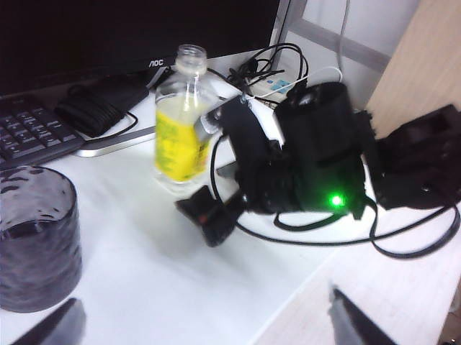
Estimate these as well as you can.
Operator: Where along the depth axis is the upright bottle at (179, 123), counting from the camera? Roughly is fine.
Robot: Its depth is about 342 mm.
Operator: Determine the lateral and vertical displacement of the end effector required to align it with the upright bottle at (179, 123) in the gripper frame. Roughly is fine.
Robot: Move the gripper 53 mm to the left and 40 mm down.
